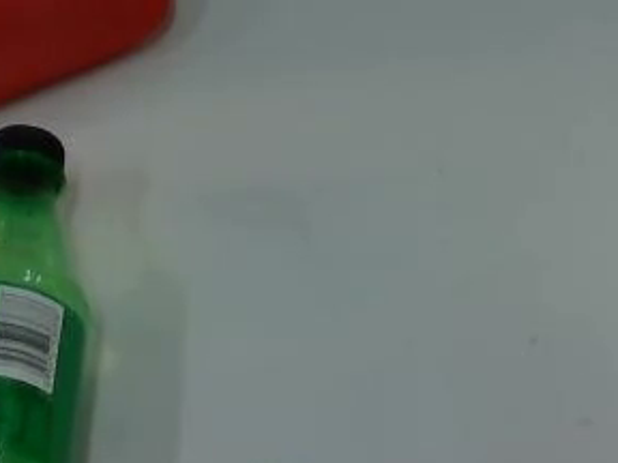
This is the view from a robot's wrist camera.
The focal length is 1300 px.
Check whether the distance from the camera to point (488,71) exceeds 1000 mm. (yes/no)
No.
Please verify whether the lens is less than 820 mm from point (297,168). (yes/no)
Yes.
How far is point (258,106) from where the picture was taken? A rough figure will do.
~548 mm.
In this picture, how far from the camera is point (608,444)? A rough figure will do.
~431 mm.
